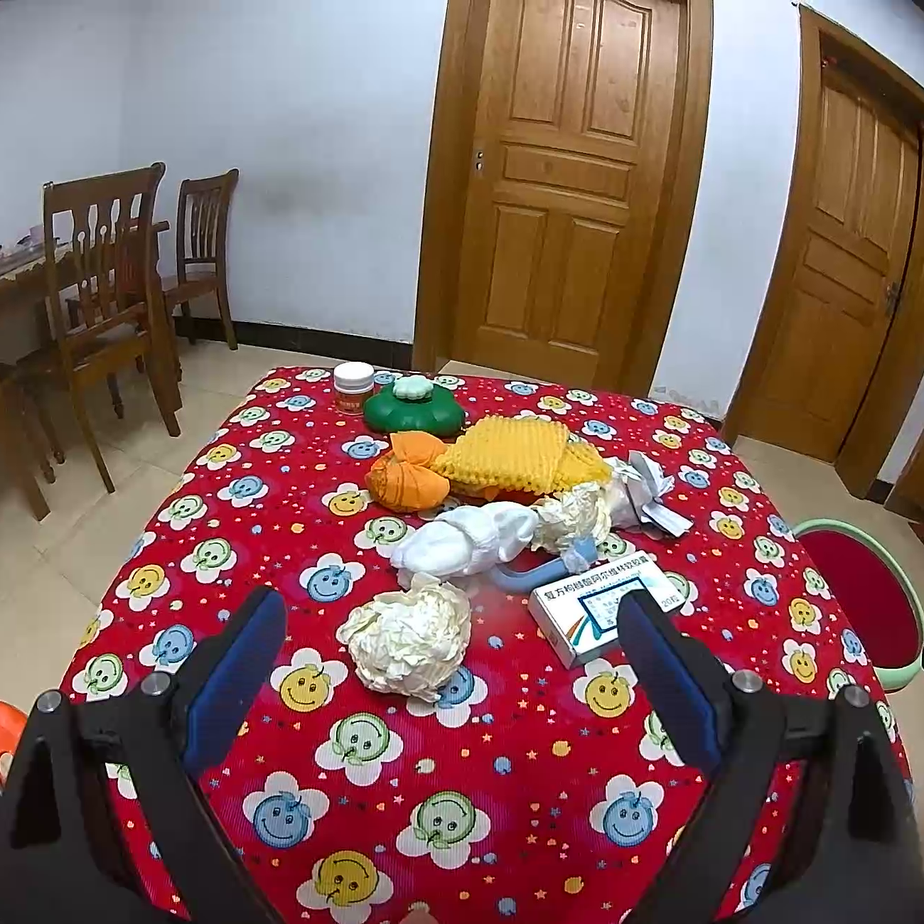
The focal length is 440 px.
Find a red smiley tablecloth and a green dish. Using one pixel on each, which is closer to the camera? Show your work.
Red smiley tablecloth: at (388, 782), depth ≈ 16.1 cm
Green dish: at (413, 412), depth ≈ 39.2 cm
Comparison: 16.1 < 39.2
Closer to the camera: red smiley tablecloth
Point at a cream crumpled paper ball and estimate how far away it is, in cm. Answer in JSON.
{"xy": [406, 640], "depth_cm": 18.1}
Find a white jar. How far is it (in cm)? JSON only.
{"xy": [352, 387], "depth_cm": 41.0}
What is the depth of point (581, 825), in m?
0.144
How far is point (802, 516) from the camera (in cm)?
128.4
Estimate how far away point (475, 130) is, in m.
1.371
